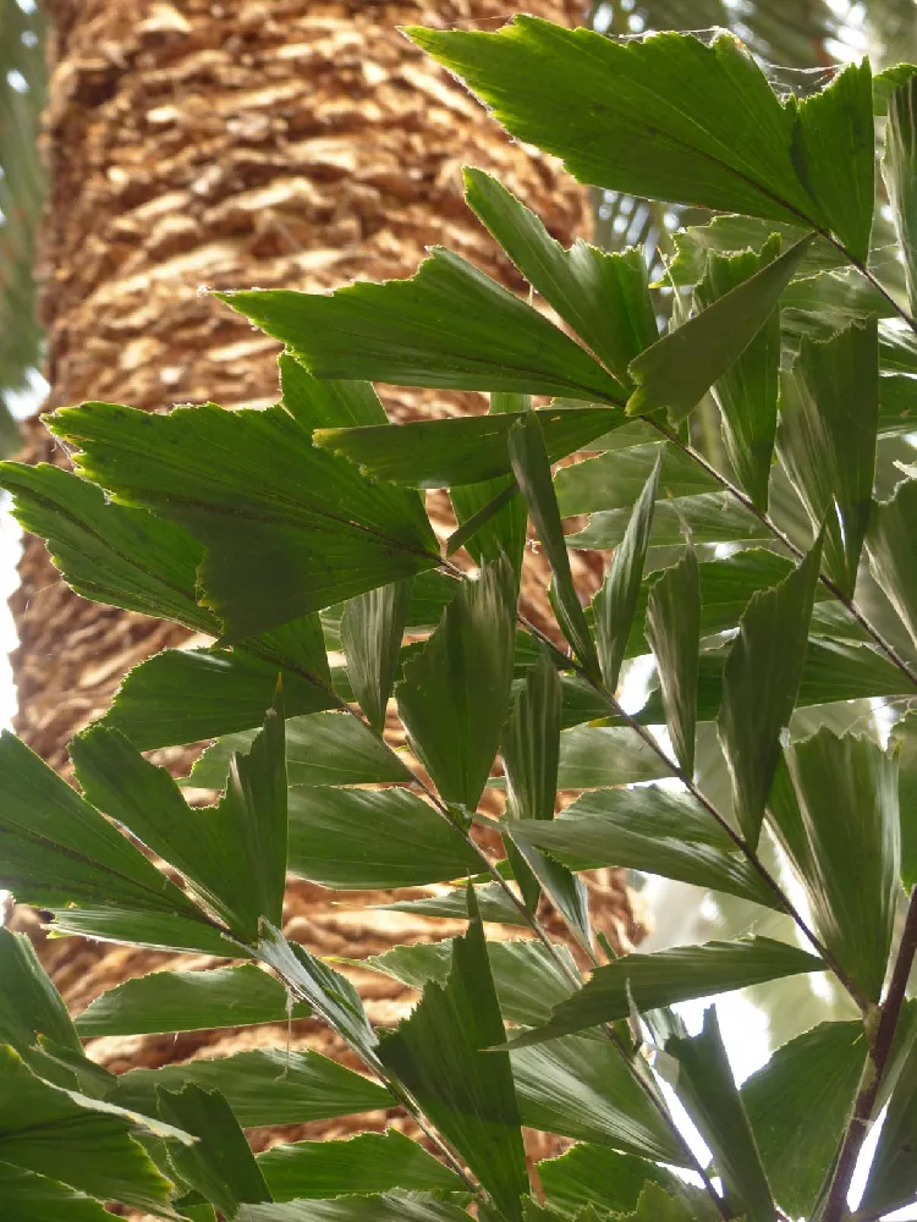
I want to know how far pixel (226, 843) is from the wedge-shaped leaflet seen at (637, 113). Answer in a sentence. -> It's about 0.381 m.
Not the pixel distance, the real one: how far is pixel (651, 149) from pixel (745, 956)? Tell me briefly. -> Roughly 0.364 m.
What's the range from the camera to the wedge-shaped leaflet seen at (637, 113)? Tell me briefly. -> About 0.886 m from the camera.
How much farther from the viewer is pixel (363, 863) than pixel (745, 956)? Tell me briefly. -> About 0.148 m.
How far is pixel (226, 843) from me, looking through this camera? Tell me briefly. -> Close to 0.914 m.
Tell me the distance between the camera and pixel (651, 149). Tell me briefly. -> Approximately 0.899 m.
